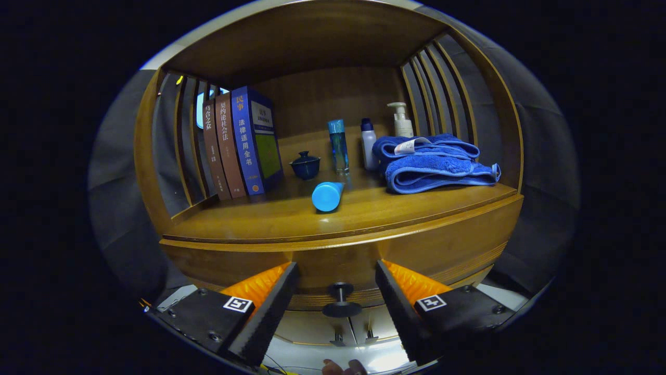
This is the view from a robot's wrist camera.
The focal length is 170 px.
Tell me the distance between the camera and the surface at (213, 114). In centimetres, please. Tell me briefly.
Maybe 24.7 centimetres.
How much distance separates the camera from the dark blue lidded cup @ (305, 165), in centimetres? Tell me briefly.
35.2 centimetres from the camera.
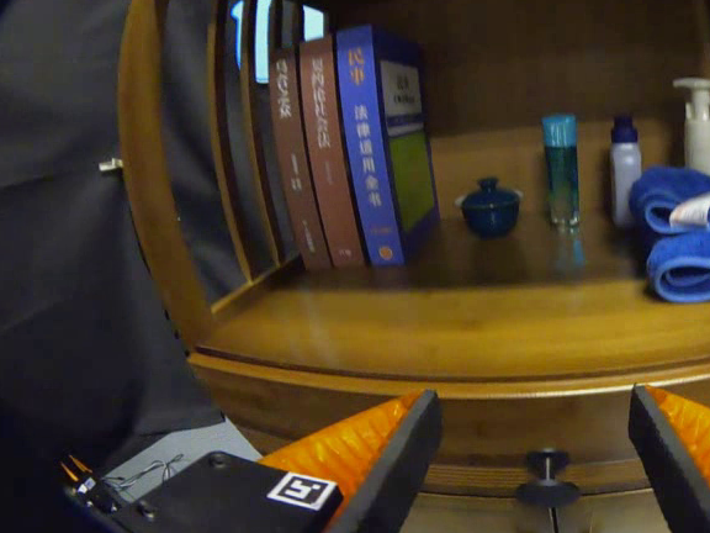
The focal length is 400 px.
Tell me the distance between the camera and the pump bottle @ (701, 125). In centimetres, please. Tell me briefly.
Maybe 27.6 centimetres.
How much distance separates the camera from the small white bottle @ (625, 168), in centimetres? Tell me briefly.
32.4 centimetres from the camera.
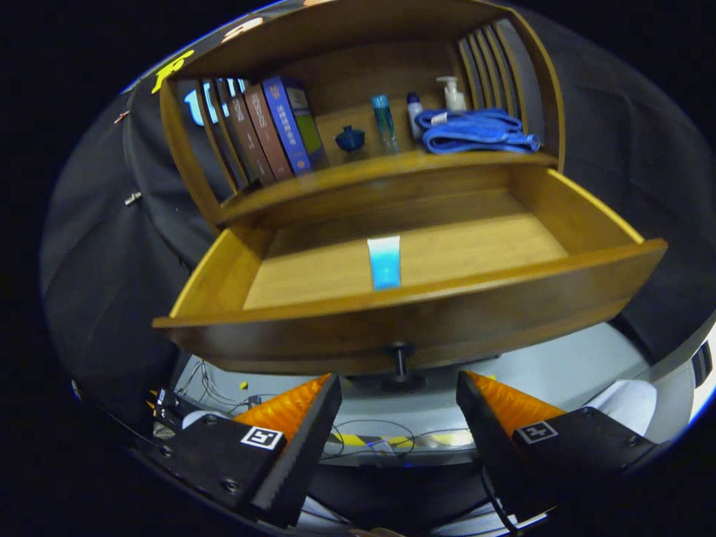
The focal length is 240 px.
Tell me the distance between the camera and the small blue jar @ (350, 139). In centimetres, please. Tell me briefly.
Maybe 44.6 centimetres.
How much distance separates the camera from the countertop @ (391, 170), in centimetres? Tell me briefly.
29.7 centimetres from the camera.
